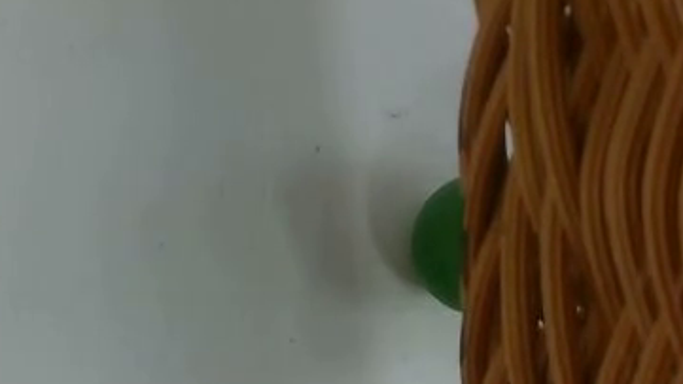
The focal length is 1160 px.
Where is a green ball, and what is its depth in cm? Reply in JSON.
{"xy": [437, 239], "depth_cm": 35.8}
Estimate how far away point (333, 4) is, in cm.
36.7
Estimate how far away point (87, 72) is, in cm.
31.9
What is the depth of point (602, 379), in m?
0.120
